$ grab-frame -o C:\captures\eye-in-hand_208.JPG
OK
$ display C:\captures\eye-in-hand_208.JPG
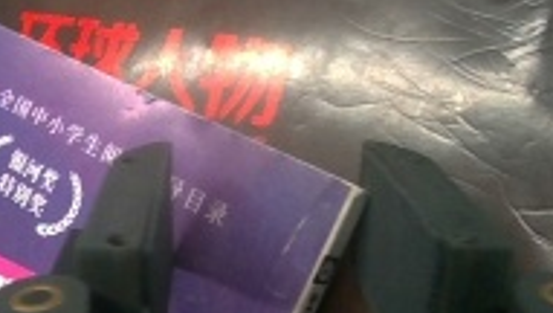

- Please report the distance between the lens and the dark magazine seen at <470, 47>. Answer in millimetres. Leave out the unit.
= 114
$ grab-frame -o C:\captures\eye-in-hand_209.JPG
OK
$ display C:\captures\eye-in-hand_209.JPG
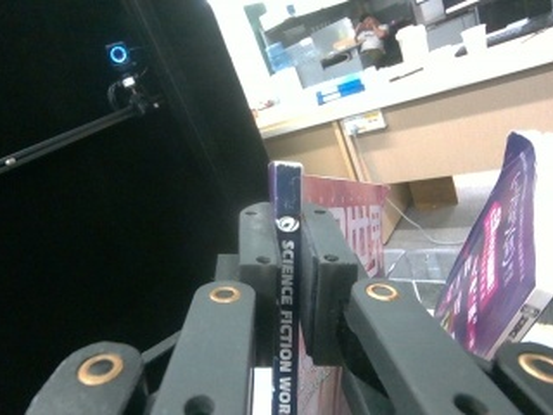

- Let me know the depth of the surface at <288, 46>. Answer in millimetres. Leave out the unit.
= 4809
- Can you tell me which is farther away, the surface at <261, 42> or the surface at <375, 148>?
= surface at <261, 42>
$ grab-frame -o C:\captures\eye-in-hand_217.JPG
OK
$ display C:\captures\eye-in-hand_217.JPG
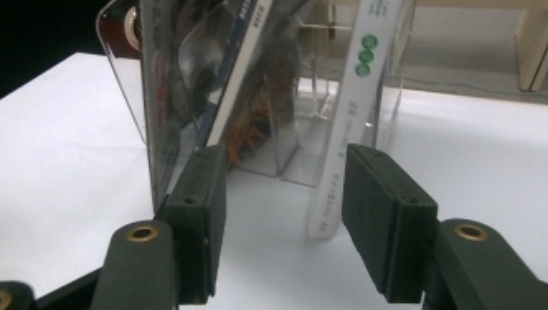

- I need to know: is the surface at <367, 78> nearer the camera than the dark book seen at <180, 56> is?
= yes
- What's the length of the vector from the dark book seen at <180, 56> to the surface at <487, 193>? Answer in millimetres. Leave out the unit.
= 260
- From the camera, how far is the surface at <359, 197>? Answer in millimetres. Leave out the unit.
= 92
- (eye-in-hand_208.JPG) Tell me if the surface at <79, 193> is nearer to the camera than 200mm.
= yes
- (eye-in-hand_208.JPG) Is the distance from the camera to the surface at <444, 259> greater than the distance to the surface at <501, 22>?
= no
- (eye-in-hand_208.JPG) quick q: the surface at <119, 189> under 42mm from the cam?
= no
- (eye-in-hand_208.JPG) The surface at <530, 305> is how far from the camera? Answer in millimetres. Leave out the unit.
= 68
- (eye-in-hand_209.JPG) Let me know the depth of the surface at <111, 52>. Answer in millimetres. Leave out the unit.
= 1302
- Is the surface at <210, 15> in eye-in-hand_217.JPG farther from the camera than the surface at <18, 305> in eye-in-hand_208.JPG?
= yes
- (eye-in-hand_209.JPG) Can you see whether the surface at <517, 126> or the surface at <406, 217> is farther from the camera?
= surface at <406, 217>
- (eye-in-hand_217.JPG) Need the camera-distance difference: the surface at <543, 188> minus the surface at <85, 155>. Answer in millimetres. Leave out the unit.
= -94
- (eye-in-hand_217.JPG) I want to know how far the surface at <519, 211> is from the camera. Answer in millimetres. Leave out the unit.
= 278
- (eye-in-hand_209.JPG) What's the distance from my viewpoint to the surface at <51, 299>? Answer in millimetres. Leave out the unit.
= 1164
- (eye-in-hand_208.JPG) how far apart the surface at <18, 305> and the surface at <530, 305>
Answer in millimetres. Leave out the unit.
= 53
